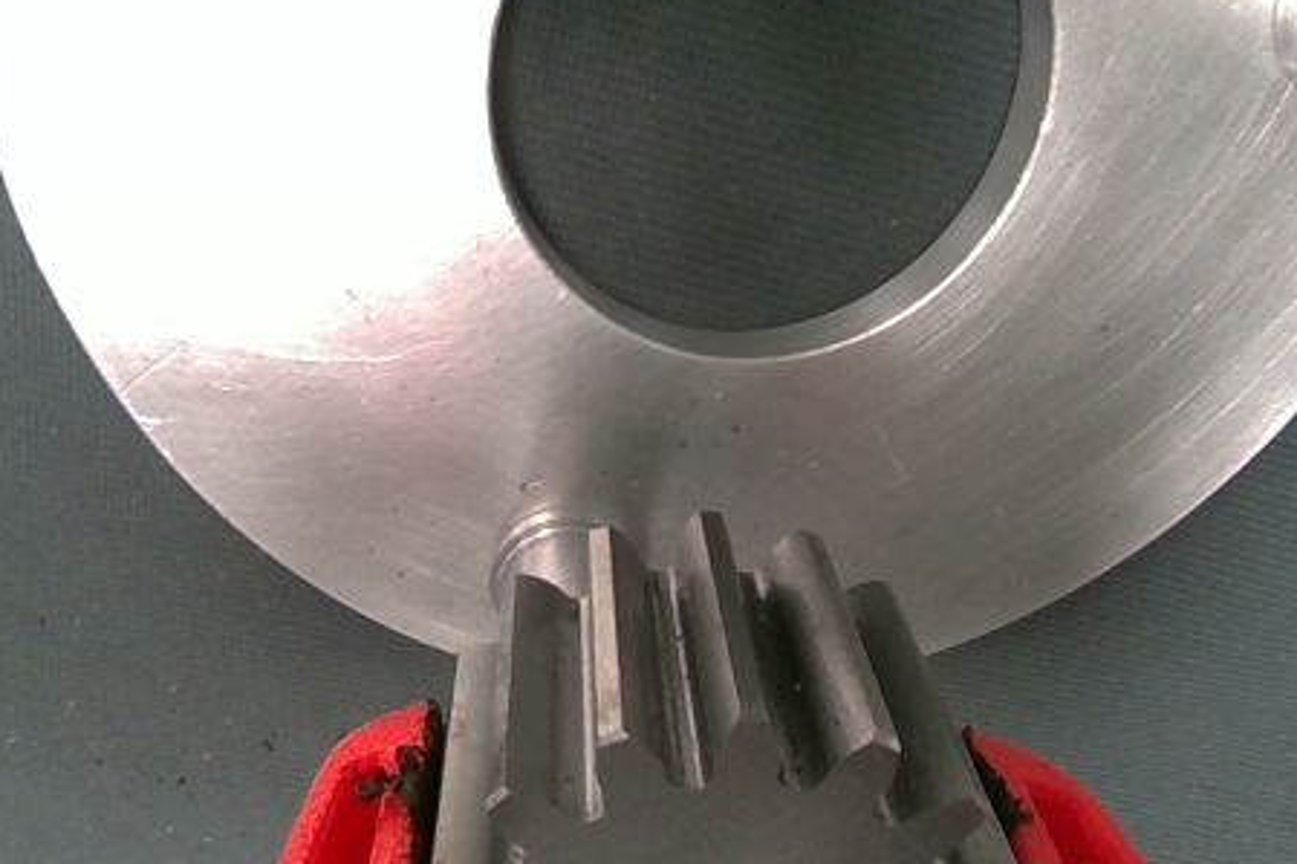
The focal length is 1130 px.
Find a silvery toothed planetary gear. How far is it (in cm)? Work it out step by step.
Position in the image: (720, 845)
Edges: (442, 783), (1010, 851)
Apparent size = √((1010 - 442)² + (851 - 783)²) = 572 px
Physical size ≈ 4.0 cm
Distance from the camera = focal length · physical size / apparent size = 1130 · 4.0 / 572 = 7.9 cm
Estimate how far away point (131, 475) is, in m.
0.12
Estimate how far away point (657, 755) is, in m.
0.07
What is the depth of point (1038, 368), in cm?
11.2
